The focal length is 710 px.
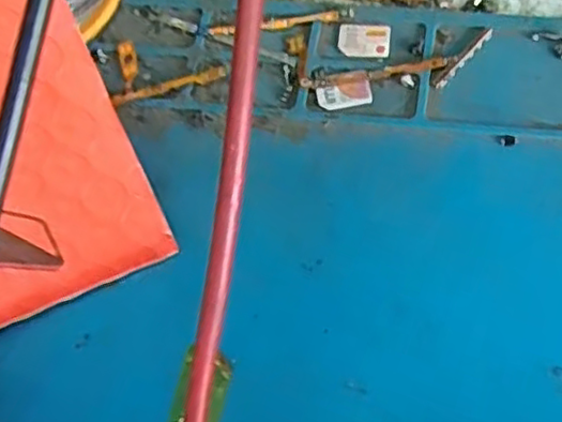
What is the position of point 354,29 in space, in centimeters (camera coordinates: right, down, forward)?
(1.8, -4.4, 17.0)

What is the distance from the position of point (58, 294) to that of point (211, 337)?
0.054 metres

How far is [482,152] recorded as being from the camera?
15.1 cm

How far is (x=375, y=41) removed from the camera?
0.550ft

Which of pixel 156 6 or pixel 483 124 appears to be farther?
pixel 156 6

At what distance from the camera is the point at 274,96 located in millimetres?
165

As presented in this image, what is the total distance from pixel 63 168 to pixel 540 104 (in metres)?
0.103

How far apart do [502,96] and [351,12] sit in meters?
0.043

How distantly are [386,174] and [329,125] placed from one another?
0.059 ft

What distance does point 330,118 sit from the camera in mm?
162

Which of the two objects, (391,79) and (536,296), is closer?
(536,296)

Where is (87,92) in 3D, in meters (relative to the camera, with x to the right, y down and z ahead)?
(-0.039, -0.024, 0.150)

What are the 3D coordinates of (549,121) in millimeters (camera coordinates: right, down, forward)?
(60, -20, 152)

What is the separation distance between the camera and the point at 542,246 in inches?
5.57

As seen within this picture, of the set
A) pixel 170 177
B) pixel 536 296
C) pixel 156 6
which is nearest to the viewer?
pixel 536 296

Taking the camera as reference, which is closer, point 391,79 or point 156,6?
point 391,79

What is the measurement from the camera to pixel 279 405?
13.9 cm

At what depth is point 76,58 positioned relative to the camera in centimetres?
15.0

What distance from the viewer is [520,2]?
0.550ft

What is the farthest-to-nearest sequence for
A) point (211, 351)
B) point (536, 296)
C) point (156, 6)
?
point (156, 6) → point (536, 296) → point (211, 351)

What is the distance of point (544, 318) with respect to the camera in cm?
13.6
